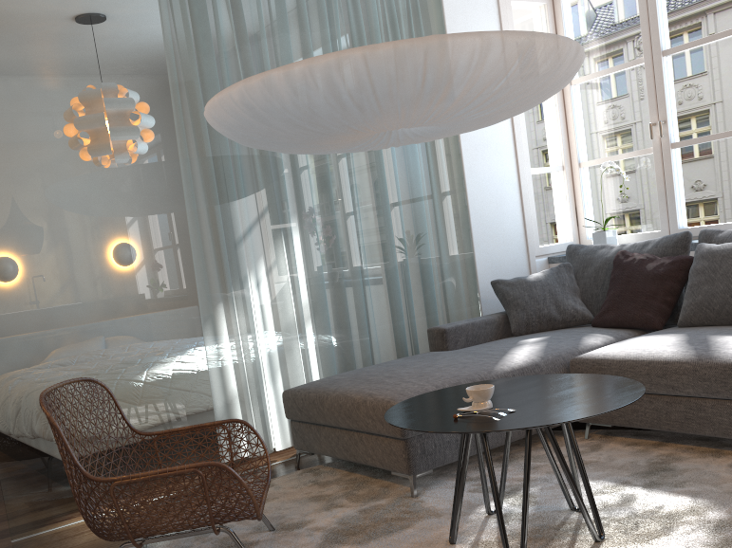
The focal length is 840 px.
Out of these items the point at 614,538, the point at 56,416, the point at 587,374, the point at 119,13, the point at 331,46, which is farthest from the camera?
the point at 331,46

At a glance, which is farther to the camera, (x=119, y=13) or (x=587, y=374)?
(x=119, y=13)

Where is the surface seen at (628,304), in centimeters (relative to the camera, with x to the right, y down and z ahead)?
(135, 16, 432)

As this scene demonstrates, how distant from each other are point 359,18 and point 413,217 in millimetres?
1124

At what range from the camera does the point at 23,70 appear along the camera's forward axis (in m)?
3.70

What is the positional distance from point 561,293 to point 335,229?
1.31m

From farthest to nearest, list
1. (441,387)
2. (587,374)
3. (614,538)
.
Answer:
(441,387)
(587,374)
(614,538)

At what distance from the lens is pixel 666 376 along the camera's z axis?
11.3 feet

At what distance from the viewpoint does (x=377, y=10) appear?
482cm

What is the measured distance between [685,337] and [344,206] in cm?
188

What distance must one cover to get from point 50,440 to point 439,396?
5.93 feet

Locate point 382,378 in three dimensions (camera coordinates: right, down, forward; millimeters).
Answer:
(74, 478, 3803)

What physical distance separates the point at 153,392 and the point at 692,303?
2.60 metres

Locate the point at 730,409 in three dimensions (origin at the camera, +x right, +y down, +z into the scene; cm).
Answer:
(141, 52, 322)

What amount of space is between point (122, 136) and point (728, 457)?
9.75 feet

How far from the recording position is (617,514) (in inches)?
111

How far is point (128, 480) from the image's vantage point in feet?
8.36

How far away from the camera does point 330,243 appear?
14.9 feet

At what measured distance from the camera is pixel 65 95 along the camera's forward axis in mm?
3793

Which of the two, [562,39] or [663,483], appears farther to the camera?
[663,483]

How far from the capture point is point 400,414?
276cm

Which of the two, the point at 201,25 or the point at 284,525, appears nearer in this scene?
the point at 284,525

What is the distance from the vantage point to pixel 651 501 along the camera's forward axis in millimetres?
2917
